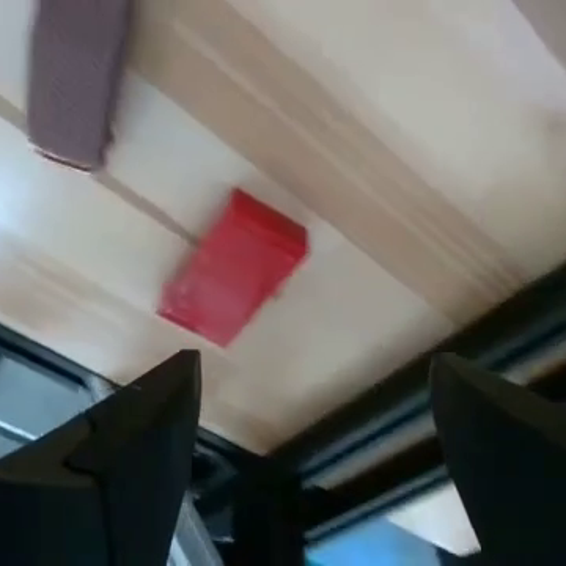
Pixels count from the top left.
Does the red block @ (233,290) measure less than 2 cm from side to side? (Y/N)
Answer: N
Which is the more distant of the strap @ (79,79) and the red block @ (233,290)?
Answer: red block
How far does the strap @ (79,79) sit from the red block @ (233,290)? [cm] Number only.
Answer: 9.1
